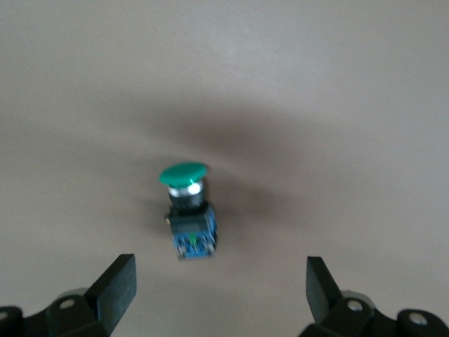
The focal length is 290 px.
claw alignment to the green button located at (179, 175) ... 39mm left, 37mm up
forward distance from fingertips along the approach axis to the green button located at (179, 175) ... 75mm
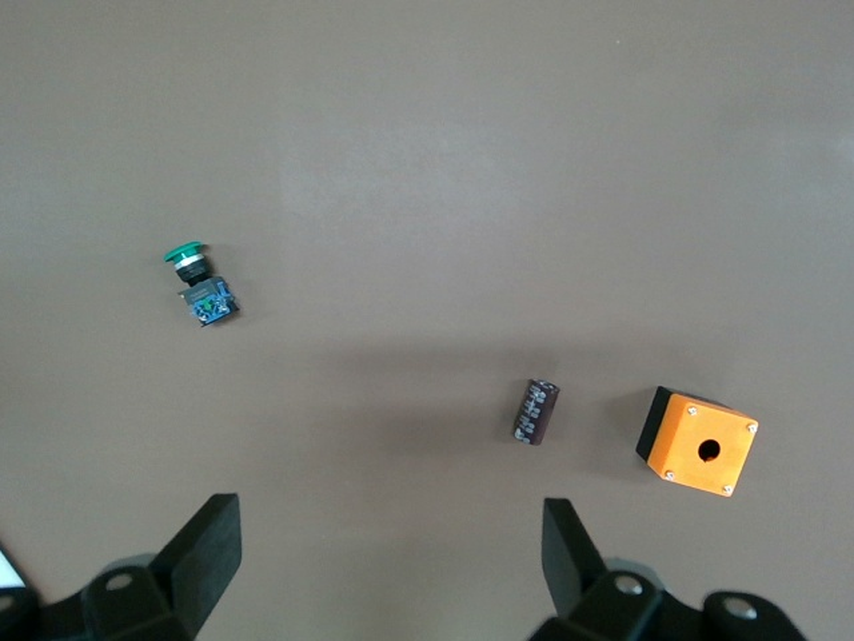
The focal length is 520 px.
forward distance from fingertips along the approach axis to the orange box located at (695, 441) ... 305mm
